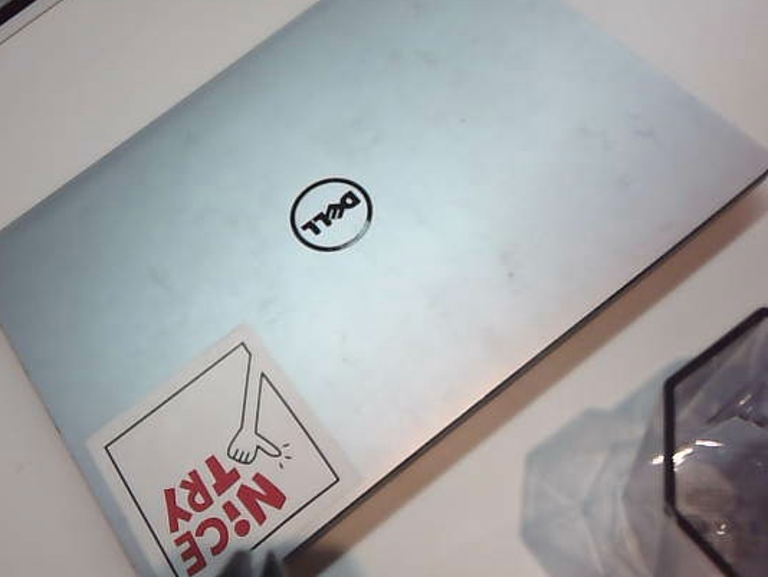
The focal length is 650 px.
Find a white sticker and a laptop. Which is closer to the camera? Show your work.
White sticker: at (225, 464), depth ~ 27.9 cm
Laptop: at (423, 169), depth ~ 31.4 cm
Comparison: 27.9 < 31.4
Closer to the camera: white sticker
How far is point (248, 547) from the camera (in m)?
0.266
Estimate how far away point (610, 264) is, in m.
0.280
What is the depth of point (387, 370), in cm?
28.1
